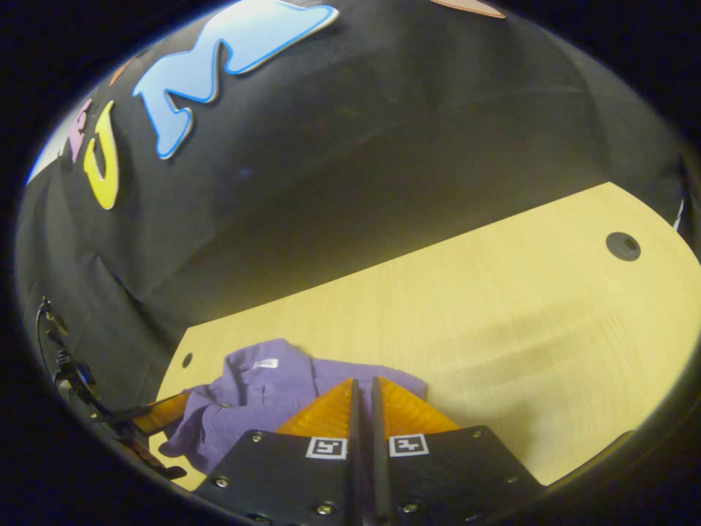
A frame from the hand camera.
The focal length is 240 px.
Operator: how far apart the spot at [366, 311] and the spot at [371, 298]
Report lengths in meters. Digits only.
Robot: 0.025
Operator: how far apart the spot at [220, 123] and the spot at [174, 215]
Report lengths in meters. Digits only.
Robot: 0.222
Operator: how far apart the spot at [376, 311] and the spot at [538, 338]
Report lengths in meters. Digits only.
Robot: 0.199
Operator: How far back from the lens is the spot at [371, 298] in meters? Digits only.
Robot: 0.321
Operator: What's the camera depth reading for the spot at [220, 123] in meters? Digits only.
Robot: 0.223
Operator: the depth at the spot at [376, 311] in meters? Digits only.
Robot: 0.296
Operator: Distance of the spot at [174, 215] from the lens in meters? Digits only.
Robot: 0.340
Operator: Could you estimate how far the spot at [538, 338] is from the camera in meters? Digits only.
Robot: 0.154
